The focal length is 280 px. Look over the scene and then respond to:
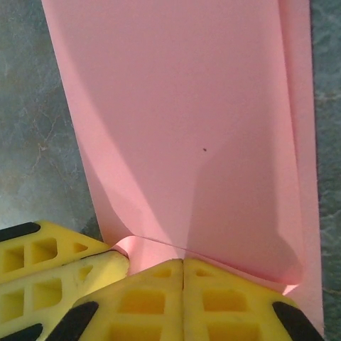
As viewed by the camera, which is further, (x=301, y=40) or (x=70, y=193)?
(x=70, y=193)

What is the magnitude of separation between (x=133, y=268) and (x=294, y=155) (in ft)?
0.289

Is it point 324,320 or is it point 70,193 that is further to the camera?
point 70,193

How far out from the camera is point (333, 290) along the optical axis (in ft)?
0.197

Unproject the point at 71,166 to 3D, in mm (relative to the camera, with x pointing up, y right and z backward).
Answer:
(2, -52, -149)

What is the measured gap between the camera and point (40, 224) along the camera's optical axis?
128 mm

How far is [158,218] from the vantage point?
10.0 centimetres

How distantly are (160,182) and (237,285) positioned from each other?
4.1 centimetres

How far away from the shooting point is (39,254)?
12.0 centimetres

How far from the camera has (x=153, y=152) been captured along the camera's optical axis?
0.311ft

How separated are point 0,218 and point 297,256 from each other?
328 millimetres

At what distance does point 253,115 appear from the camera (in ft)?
0.213

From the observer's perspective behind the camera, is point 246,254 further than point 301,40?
Yes

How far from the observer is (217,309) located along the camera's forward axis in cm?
7.2

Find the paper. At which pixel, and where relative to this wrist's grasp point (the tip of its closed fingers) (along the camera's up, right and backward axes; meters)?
(182,121), offset (0.049, -0.002, 0.012)

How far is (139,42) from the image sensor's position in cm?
8.8

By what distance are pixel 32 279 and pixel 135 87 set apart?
8.2 cm

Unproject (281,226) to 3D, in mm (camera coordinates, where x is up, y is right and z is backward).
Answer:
(-14, 27, -66)
